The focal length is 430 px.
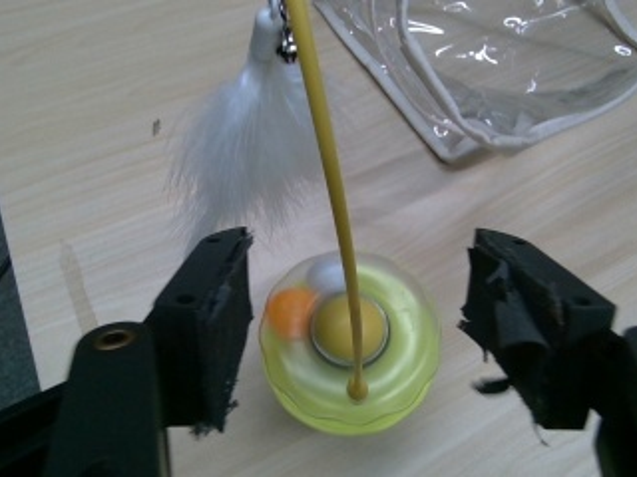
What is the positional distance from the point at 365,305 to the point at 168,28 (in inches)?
11.85

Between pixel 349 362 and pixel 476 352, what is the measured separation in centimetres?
10.2

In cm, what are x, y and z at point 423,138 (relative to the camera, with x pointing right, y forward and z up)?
(7.8, 32.1, 7.5)

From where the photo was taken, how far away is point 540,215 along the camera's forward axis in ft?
0.986

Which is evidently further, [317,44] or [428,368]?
[317,44]

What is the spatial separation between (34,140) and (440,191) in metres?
0.288

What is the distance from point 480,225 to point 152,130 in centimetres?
24.3

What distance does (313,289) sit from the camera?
0.210m

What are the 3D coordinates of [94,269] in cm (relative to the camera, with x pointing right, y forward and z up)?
(-13.7, 26.3, -1.9)

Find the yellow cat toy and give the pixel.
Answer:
[349,344]

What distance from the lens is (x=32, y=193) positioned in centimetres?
28.3

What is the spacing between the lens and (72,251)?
0.267 meters

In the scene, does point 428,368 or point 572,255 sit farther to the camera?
point 572,255

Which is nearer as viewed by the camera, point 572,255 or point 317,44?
point 572,255

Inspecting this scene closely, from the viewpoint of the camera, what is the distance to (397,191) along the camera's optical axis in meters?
0.302

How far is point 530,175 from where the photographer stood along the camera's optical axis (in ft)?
1.035

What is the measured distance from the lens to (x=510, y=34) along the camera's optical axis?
384 millimetres

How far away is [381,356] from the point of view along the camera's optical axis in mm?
194
